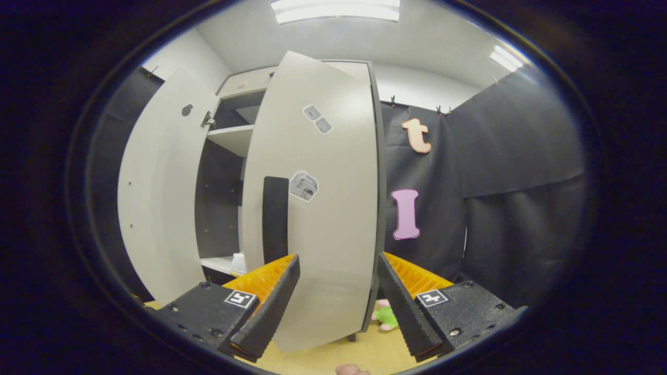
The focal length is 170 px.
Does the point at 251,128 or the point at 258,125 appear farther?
the point at 251,128

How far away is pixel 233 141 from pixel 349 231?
494 millimetres

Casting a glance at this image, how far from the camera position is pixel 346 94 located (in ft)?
1.128

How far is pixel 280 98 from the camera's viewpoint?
0.282 meters

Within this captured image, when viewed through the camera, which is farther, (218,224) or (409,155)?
(409,155)

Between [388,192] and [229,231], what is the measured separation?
2.532 ft

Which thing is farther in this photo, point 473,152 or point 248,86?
point 473,152

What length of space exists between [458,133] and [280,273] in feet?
4.227

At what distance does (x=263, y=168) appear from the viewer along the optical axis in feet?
0.859

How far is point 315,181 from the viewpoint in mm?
297

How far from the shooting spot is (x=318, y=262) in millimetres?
286

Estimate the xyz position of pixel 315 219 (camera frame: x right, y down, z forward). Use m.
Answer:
(-0.035, 0.055, 0.291)

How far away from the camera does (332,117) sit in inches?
12.66

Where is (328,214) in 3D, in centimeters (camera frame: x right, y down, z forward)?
(-1.2, 4.7, 30.0)

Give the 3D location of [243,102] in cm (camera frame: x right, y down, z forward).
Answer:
(-33.9, -37.6, 46.5)

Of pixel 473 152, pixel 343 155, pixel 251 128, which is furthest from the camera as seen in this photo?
pixel 473 152

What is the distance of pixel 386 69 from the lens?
3.562ft

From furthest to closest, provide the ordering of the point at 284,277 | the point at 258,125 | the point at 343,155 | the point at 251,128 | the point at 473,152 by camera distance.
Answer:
1. the point at 473,152
2. the point at 251,128
3. the point at 343,155
4. the point at 258,125
5. the point at 284,277

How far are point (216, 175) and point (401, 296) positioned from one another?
24.57 inches

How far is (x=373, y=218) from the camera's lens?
32.8 cm

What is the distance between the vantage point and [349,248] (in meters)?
0.309

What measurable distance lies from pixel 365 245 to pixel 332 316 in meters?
0.217

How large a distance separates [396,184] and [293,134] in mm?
690
